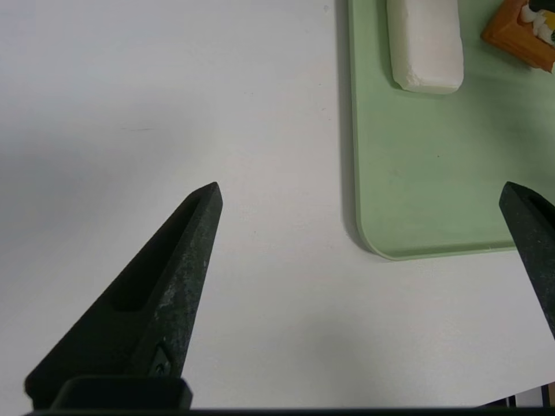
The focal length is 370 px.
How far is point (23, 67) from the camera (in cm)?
21.4
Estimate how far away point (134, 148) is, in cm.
23.5
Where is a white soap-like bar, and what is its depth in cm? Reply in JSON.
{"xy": [425, 44], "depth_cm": 29.4}
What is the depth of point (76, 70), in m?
0.224
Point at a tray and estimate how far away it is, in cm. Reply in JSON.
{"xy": [531, 127], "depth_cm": 37.7}
